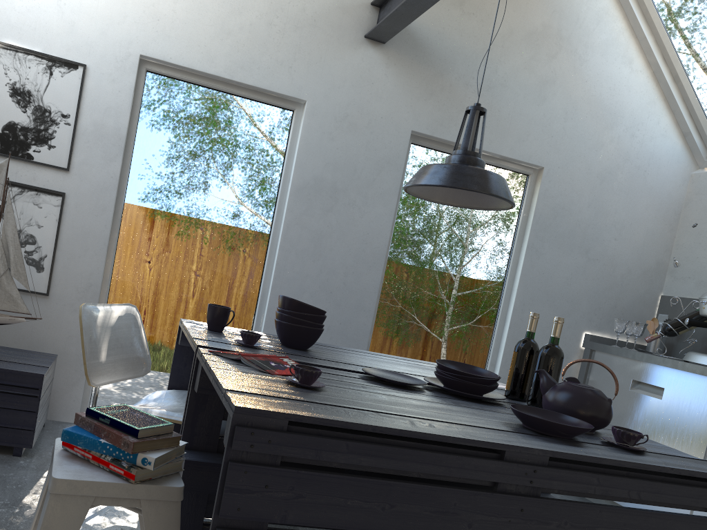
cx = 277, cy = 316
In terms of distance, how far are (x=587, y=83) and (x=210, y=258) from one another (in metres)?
2.78

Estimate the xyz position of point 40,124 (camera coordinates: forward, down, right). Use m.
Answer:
(3.27, -1.04, -1.28)

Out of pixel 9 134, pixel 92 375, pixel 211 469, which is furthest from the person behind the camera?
pixel 9 134

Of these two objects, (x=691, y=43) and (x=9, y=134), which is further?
(x=691, y=43)

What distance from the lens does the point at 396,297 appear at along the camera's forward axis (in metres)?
3.96

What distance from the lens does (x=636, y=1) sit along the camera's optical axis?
3.96 metres

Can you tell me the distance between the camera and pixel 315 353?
252 cm

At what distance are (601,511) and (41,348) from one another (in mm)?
2872

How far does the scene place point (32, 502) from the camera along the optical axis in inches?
94.8

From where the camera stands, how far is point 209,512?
2121 millimetres

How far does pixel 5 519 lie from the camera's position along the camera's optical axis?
87.7 inches

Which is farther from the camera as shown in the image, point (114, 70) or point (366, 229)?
point (366, 229)

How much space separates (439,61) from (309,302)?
1711 millimetres

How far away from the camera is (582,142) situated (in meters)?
4.06

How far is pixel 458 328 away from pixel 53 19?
3055 mm

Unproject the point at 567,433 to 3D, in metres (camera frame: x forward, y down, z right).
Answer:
(1.68, 0.33, 0.80)

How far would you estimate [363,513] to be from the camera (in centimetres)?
140

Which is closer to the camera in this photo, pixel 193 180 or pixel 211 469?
pixel 211 469

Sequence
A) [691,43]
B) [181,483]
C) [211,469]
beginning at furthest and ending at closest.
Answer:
[691,43] > [211,469] > [181,483]

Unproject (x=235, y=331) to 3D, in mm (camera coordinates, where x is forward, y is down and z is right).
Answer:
(2746, 69, -200)

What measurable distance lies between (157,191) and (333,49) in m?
1.36

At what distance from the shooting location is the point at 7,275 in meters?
2.91

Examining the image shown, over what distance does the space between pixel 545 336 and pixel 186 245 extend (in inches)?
98.8
